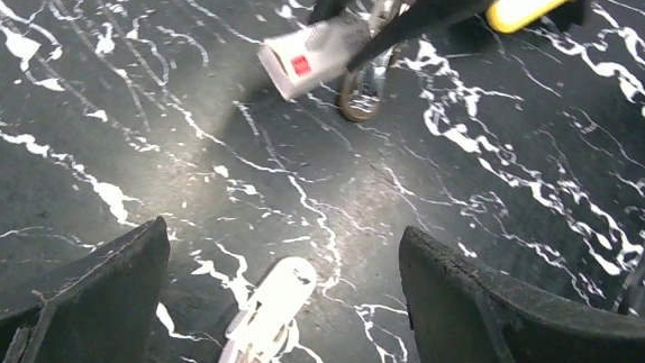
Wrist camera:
With respect to the gripper, is the white mini stapler located on the left or on the right? Tell me briefly.
Left, as far as I can tell.

How far forward must the end effector still travel before its fingertips draw even with the white mini stapler (centimetres)? Tell me briefly.
About 0.7 centimeters.

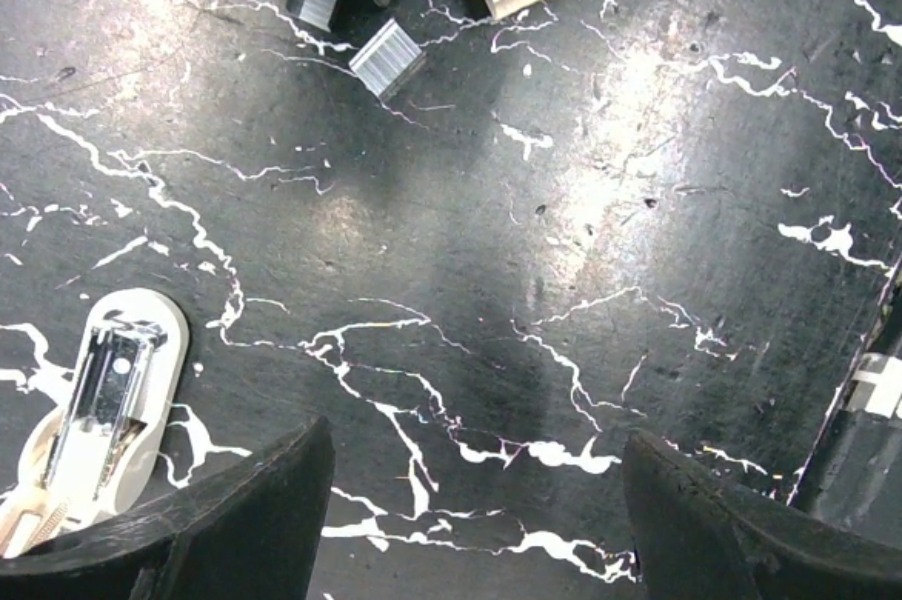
With respect to the gripper, is the stapler near (97, 405) located on the left or on the right? Tell me briefly.
Left, as far as I can tell.

How far forward must the end effector still travel before its fingertips draw even with the stapler near (97, 405) (centimetres)? Tell me briefly.
About 2.0 centimeters.

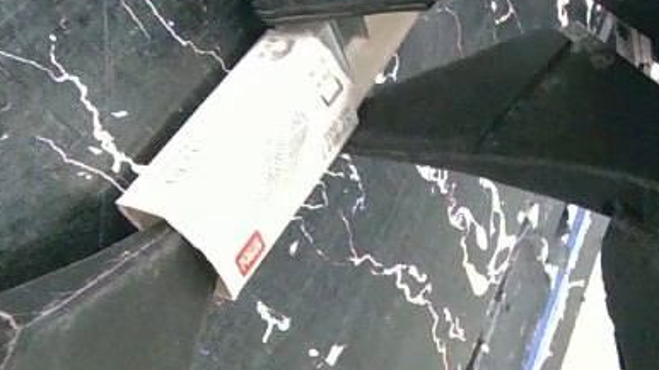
With respect to the gripper, is the box near (246, 157) located on the left or on the right? Tell me briefly.
Left, as far as I can tell.

